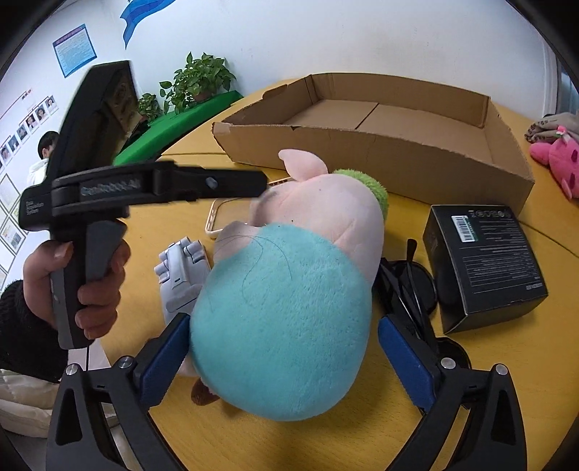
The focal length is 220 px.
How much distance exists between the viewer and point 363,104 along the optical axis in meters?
0.428

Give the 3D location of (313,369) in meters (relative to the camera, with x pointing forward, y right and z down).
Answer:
(0.083, 0.011, 0.050)

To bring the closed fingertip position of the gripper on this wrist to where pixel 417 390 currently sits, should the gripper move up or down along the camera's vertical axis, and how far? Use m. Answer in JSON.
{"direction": "down", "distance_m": 0.020}

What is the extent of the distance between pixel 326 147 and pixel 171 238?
0.233m

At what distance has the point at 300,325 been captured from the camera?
87mm

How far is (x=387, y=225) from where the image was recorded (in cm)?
21.4

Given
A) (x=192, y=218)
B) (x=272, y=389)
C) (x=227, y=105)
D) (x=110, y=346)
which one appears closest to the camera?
(x=272, y=389)

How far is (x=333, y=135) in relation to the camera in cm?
21.2

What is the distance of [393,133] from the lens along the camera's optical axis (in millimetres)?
303

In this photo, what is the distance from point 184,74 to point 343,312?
1515 mm

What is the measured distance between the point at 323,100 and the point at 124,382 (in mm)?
642

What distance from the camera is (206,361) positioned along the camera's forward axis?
3.51 inches

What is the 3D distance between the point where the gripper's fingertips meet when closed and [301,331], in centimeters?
4.4

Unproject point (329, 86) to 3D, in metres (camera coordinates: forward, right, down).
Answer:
(0.460, 0.112, -0.426)

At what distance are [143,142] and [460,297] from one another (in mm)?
1302

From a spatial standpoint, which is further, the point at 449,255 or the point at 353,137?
the point at 353,137

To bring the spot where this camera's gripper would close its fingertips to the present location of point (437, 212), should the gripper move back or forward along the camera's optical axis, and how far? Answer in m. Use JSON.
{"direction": "forward", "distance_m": 0.029}

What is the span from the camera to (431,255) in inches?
6.66

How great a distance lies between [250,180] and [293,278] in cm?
7.7

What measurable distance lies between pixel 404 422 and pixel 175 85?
1.613 metres

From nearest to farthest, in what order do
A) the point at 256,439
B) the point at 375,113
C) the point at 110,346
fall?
the point at 256,439 → the point at 110,346 → the point at 375,113

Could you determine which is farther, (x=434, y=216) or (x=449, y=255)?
(x=434, y=216)

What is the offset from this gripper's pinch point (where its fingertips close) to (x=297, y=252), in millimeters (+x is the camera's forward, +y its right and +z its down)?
(-28, 4, -35)

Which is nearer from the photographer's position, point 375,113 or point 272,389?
point 272,389

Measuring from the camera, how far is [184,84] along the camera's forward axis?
0.953 m

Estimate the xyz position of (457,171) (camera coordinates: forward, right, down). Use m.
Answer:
(0.156, 0.165, -0.075)

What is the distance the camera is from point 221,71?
0.963m
